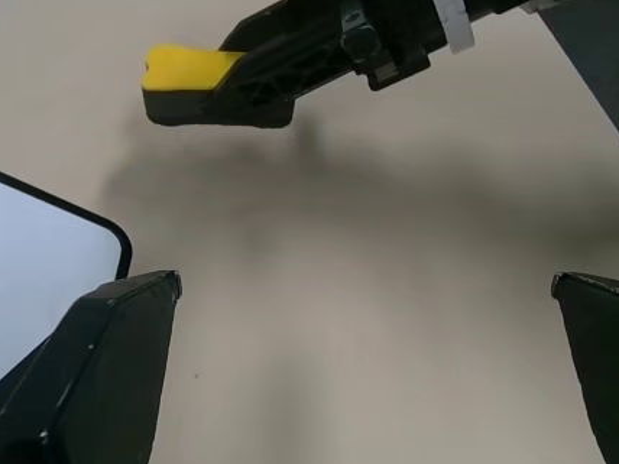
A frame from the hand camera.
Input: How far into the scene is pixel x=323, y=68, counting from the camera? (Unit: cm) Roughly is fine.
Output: Maybe 22 cm.
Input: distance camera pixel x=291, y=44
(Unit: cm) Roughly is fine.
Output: Depth: 22 cm.
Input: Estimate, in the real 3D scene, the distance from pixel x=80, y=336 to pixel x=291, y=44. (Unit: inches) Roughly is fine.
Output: It's about 7 in.
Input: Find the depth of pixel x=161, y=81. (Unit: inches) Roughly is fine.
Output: Pixel x=161, y=81 sits about 9 in away.
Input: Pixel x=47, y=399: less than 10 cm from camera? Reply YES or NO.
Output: YES
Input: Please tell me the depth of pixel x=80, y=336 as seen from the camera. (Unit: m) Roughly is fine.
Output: About 0.07 m from the camera.
